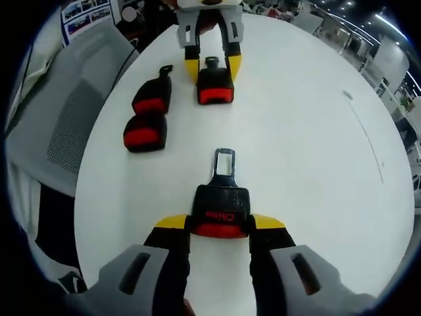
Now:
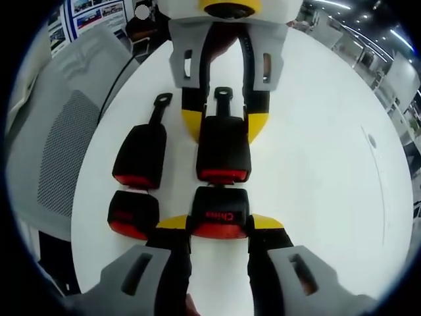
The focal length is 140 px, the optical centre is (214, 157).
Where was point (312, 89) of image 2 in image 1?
[286, 57]
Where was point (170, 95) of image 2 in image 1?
[171, 66]
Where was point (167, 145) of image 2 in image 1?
[172, 91]
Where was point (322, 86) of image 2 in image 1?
[297, 56]
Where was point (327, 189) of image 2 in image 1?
[304, 113]
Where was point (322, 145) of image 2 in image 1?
[295, 88]
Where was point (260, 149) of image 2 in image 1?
[241, 87]
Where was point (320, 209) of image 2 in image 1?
[300, 125]
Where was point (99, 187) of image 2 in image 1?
[113, 130]
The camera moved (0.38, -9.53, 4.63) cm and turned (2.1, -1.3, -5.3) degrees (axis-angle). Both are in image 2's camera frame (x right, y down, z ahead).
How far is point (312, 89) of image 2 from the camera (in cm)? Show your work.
In image 1: (286, 57)
Lens distortion: too large to triangulate
Depth ≈ 25.0 cm
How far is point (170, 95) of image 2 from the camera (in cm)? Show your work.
In image 1: (171, 66)
Lens distortion: too large to triangulate
Depth ≈ 20.8 cm
